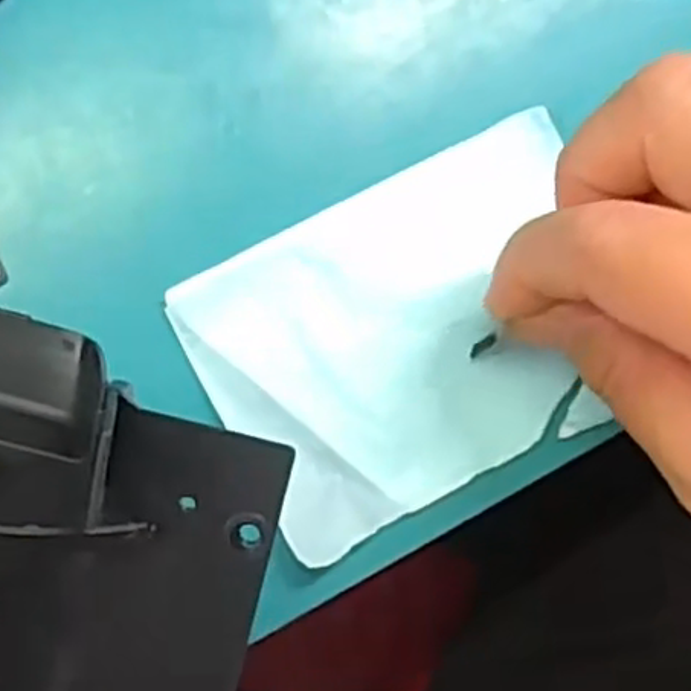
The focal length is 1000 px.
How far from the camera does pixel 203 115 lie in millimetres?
231

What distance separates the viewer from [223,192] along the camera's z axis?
0.230m

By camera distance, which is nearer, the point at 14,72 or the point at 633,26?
the point at 14,72

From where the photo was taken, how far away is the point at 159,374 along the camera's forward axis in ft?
0.729

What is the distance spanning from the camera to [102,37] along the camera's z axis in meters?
0.229

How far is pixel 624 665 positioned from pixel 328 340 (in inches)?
9.73

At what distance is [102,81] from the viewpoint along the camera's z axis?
22.7cm

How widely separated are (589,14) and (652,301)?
103mm

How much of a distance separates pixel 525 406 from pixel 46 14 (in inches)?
5.61

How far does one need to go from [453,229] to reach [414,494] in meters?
0.062

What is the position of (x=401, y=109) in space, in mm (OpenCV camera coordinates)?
(13, -56, 241)

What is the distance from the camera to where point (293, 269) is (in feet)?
0.746

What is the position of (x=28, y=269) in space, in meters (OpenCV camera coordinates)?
(-0.071, -0.017, 0.218)

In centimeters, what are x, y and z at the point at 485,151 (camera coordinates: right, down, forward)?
(3.2, -4.5, 23.7)

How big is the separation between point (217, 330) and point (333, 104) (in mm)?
61

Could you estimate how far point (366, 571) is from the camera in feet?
0.742

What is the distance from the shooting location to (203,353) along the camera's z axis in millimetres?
224

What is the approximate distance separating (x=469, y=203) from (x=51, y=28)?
10.5 centimetres

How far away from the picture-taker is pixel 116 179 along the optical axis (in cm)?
22.4
